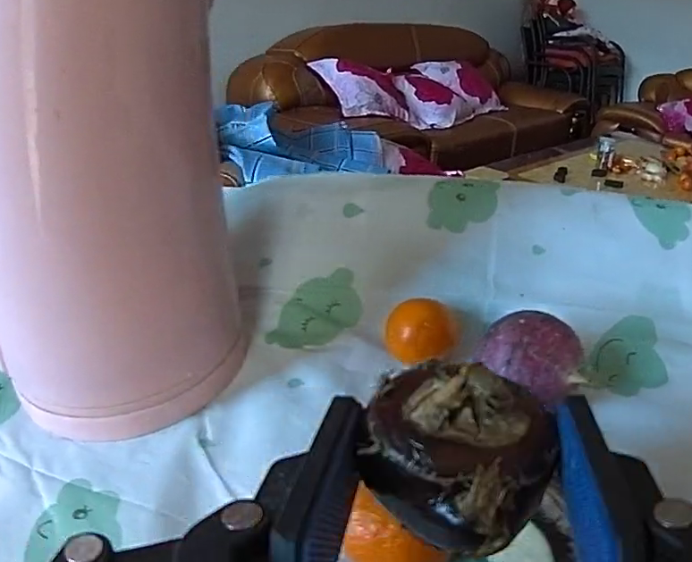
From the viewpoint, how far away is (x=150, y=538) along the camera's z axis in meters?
0.184

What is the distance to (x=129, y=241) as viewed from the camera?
21.6 cm

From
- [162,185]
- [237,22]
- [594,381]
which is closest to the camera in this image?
[162,185]

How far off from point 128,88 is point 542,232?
0.815 ft

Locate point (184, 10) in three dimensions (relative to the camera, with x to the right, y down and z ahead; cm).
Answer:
(-7.1, -10.9, 20.0)

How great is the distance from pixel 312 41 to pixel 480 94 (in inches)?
39.33

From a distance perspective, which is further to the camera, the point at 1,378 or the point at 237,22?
the point at 237,22

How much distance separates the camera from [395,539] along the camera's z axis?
0.159 m

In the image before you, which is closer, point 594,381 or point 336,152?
point 594,381

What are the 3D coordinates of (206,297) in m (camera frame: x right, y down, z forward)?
(-0.067, 0.008, 0.254)

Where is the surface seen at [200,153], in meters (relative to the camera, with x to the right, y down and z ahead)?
(-0.068, -0.057, 0.239)

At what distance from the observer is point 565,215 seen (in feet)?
1.060

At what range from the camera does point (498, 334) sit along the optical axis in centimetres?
23.4

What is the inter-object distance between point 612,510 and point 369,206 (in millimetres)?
286

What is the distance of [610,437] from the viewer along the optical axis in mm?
224

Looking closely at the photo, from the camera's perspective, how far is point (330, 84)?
2368mm

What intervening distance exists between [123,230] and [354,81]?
2.280 m

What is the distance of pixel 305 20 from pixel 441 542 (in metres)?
3.007

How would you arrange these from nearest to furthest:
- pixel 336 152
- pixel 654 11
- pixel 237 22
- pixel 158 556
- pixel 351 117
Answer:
pixel 158 556 → pixel 336 152 → pixel 351 117 → pixel 237 22 → pixel 654 11

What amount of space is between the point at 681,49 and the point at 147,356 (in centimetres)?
443.7

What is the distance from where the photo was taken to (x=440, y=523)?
9.4cm

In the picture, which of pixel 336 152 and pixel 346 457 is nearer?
pixel 346 457

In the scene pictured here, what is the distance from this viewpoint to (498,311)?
298 millimetres
